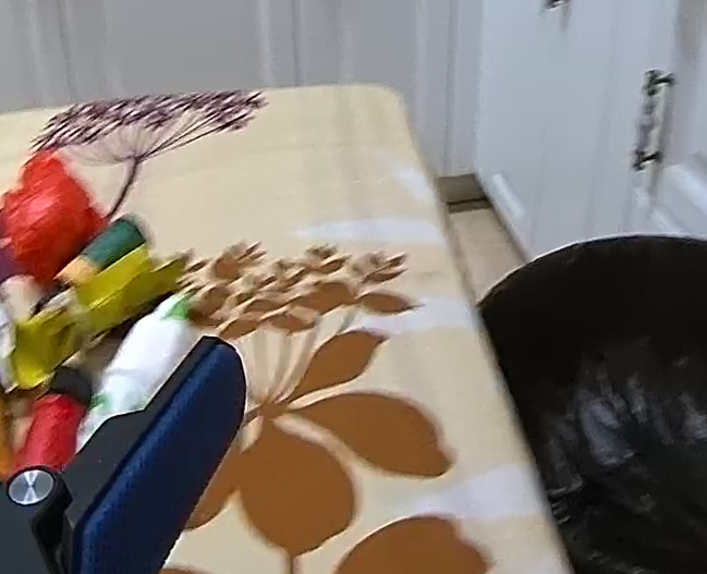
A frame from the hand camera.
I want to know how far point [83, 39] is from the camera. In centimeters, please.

Roughly 111.8cm

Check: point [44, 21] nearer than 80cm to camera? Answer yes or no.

No

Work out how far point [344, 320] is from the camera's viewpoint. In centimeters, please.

Roughly 29.3cm

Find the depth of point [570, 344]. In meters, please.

Roughly 0.453m

